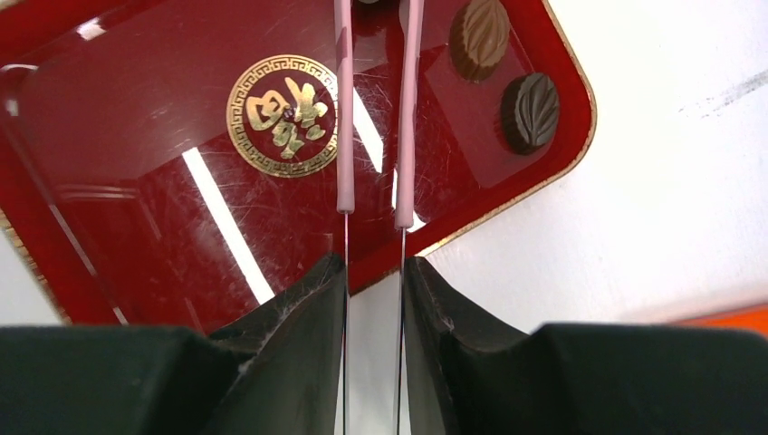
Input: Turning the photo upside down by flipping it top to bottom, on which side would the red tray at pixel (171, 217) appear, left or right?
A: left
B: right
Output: A: left
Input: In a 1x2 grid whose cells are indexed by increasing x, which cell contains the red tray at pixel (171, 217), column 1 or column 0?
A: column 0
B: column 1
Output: A: column 0
